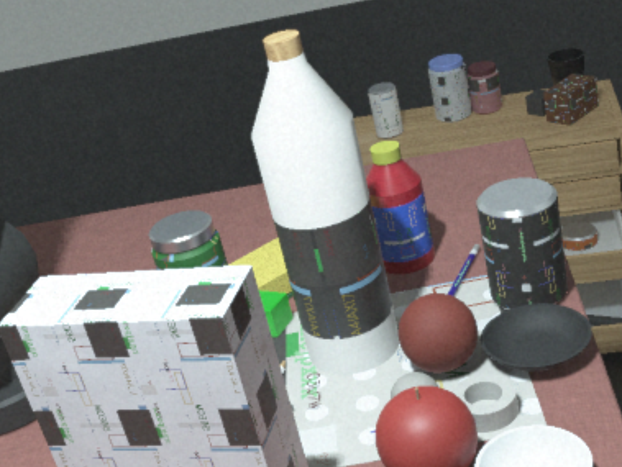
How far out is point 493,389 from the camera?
0.859 m

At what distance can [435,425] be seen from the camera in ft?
2.464

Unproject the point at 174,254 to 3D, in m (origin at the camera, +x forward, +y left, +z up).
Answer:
(0.955, 0.126, -0.020)

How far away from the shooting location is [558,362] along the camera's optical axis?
85.8 cm

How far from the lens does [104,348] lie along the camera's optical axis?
2.225 feet

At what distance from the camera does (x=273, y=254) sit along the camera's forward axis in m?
1.107

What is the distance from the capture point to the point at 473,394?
86.3cm

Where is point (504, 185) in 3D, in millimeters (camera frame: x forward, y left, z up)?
(964, -183, 45)

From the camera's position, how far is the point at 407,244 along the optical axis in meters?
1.063

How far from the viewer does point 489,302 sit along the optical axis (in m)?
0.997

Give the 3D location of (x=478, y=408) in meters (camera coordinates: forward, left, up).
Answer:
(0.829, -0.136, -0.143)

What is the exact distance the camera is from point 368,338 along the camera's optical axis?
927mm
